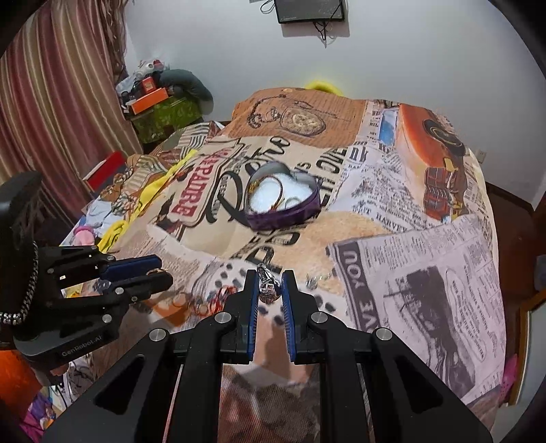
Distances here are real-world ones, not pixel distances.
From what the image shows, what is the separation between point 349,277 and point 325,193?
14.6 centimetres

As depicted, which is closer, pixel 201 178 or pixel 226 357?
pixel 226 357

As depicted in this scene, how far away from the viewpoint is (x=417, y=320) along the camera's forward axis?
15.2 cm

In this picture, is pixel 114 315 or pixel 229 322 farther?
pixel 114 315

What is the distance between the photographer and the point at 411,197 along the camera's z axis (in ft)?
0.909

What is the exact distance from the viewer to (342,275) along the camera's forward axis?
0.187 m

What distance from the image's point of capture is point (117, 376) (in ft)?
0.130

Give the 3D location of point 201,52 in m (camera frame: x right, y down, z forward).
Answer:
(-0.487, -1.321, 1.155)

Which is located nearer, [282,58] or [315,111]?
[315,111]

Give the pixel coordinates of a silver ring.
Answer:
(266,285)

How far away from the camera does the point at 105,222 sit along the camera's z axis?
2.070 ft

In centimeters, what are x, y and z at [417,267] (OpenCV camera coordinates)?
(17.6, 4.9, 19.6)

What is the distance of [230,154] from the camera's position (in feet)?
1.421

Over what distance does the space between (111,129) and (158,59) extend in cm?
76.1

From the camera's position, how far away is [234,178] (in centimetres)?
34.3

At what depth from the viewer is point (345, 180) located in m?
0.316

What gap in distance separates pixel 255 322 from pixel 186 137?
1.123 meters

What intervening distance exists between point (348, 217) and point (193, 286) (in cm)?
18.7
